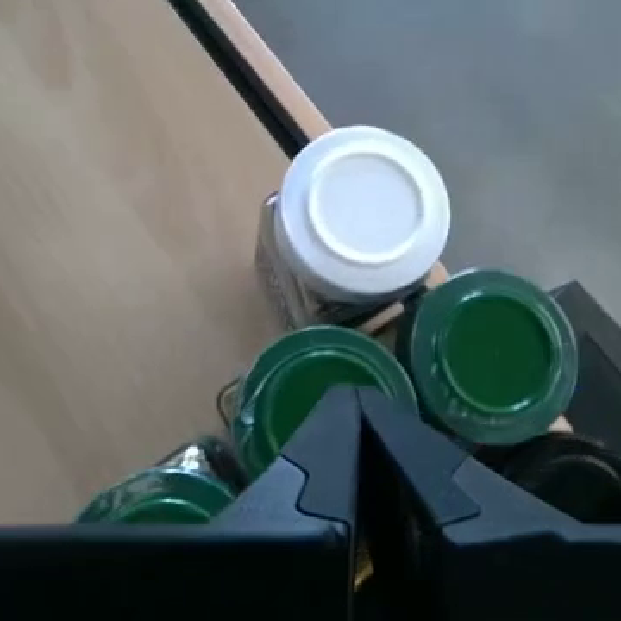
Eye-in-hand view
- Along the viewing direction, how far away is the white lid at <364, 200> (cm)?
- 14.1 cm
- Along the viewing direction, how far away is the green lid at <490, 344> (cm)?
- 13.9 cm
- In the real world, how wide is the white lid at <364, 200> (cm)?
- 4.4 cm
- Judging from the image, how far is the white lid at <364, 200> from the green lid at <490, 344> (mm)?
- 48 mm
